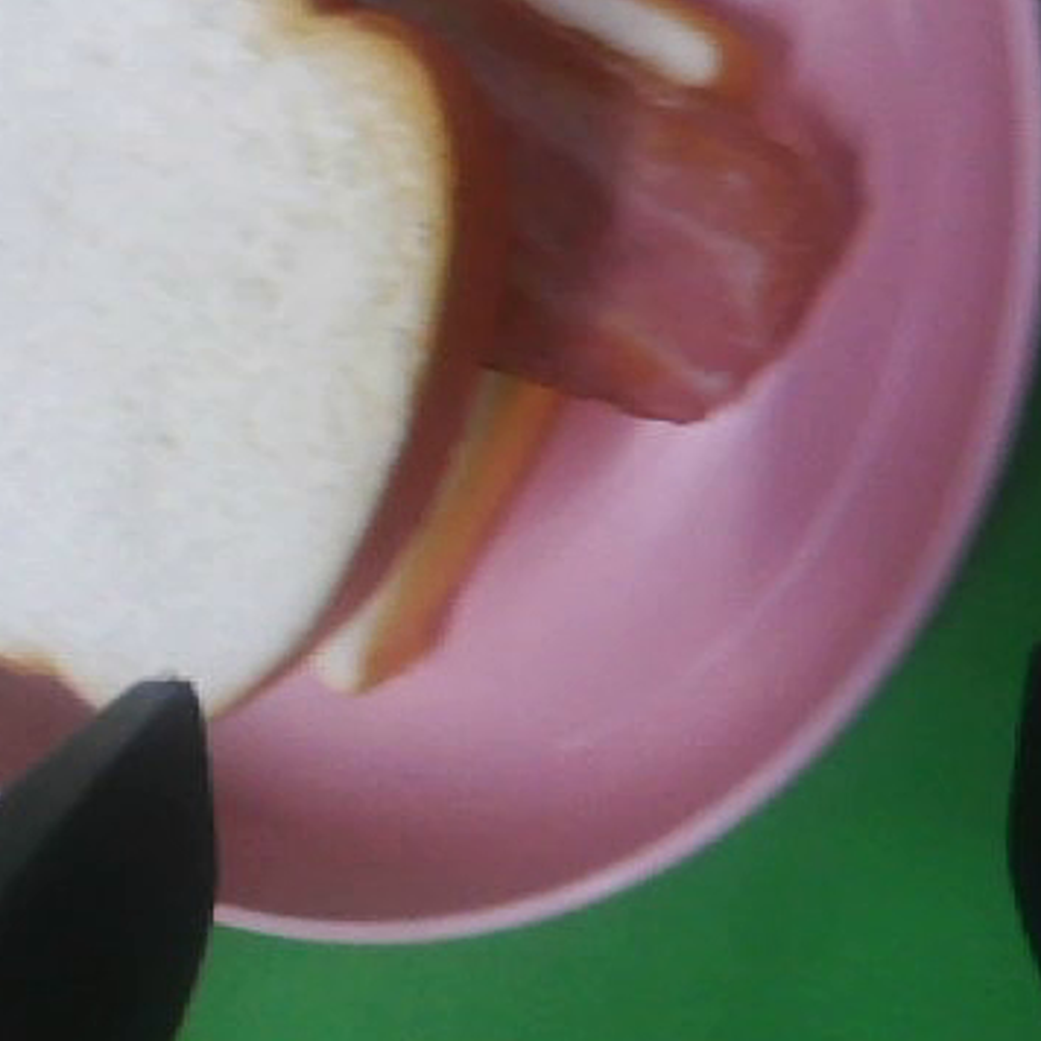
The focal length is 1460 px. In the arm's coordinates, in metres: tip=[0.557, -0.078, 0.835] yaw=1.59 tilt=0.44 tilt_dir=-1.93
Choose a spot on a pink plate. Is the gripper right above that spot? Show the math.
Pink plate: pixel (694, 595)
Going straight down, the gripper lands at: (825, 504)
Gap right in the picture ~ -0.019 m
Gap up in the picture ~ -0.017 m
Picture right, in the arm's axes = (cos(yaw), sin(yaw)) = (cos(1.59), sin(1.59)) = (-0.019, 1.000)
Picture up, in the arm's axes = (-sin(yaw), cos(yaw)) = (-1.000, -0.019)
Move = gap right * picture right + gap up * picture up = -0.019 * (-0.019, 1.000) + (-0.017) * (-1.000, -0.019) = (0.017, -0.019) m
Target = tip + move = (0.557, -0.078) + (0.017, -0.019) = (0.574, -0.097) m
Length of the move = sqrt(0.017**2 + (-0.019)**2) = 0.025 m
Lined up (within 0.02 m)? 0.025 >= 0.02, so no
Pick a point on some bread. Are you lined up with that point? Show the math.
Bread: pixel (77, 250)
Going straight down, the gripper lands at: (825, 504)
Gap right in the picture ~ -0.087 m
Gap up in the picture ~ 0.034 m
Picture right, in the arm's axes = (cos(yaw), sin(yaw)) = (cos(1.59), sin(1.59)) = (-0.019, 1.000)
Picture up, in the arm's axes = (-sin(yaw), cos(yaw)) = (-1.000, -0.019)
Move = gap right * picture right + gap up * picture up = -0.087 * (-0.019, 1.000) + 0.034 * (-1.000, -0.019) = (-0.032, -0.088) m
Target = tip + move = (0.557, -0.078) + (-0.032, -0.088) = (0.525, -0.166) m
Length of the move = sqrt((-0.032)**2 + (-0.088)**2) = 0.094 m
Lined up (within 0.02 m)? 0.094 >= 0.02, so no
